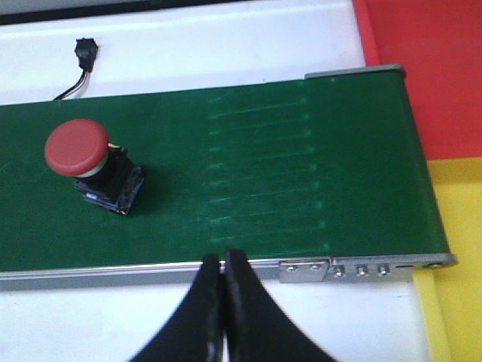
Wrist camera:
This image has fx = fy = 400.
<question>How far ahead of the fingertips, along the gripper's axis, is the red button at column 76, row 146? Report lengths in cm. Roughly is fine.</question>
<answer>~12cm</answer>
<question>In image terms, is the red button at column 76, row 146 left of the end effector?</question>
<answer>Yep</answer>
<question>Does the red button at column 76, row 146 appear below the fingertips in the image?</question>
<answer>Nope</answer>
